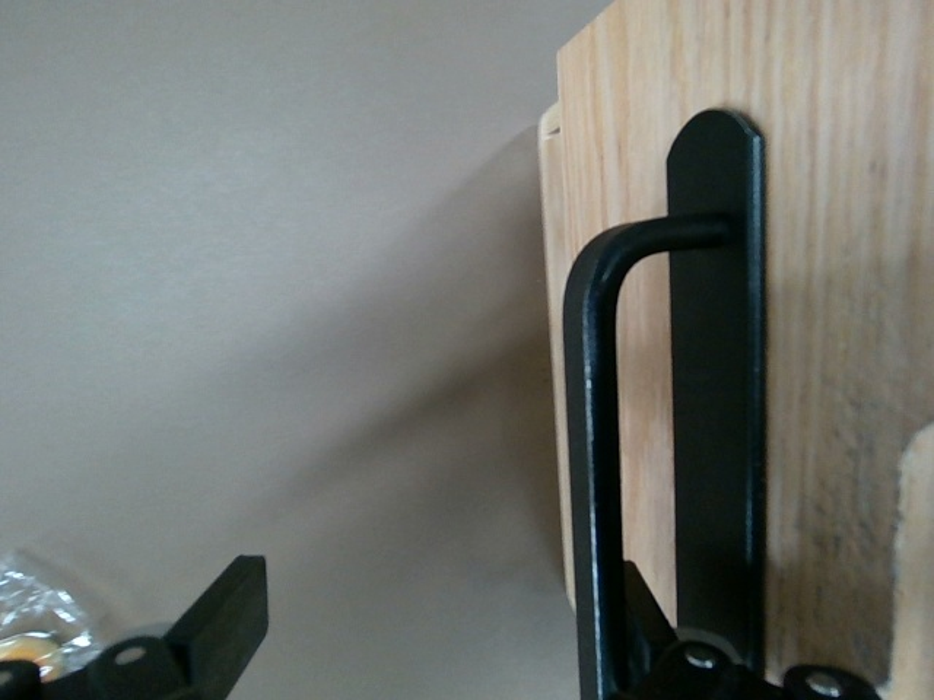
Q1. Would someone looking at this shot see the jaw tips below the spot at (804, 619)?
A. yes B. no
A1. B

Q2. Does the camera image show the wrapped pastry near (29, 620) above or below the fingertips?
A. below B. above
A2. A

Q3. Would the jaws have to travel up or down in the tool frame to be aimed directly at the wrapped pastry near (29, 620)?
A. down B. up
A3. A

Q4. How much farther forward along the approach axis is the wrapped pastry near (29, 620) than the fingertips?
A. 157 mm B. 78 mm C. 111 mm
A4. A

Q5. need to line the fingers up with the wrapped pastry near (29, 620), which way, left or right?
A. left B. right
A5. A

